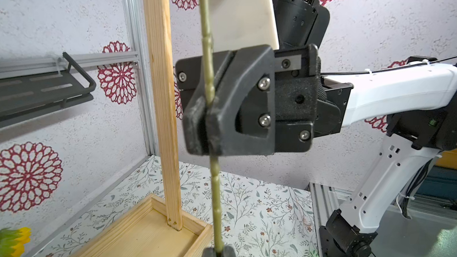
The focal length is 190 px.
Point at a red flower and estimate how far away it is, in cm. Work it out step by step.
Pixel: (22, 174)
Endpoints: (7, 149), (34, 205)
Size in pixels = sqrt((34 - 7)**2 + (205 - 149)**2) = 62 px
Actual size ~ 15.7 cm
Distance = focal length * actual size / size in pixels = 190 * 15.7 / 62 = 48.1 cm
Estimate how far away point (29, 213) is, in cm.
51.3
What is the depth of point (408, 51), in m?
0.529
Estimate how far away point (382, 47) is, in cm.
54.0
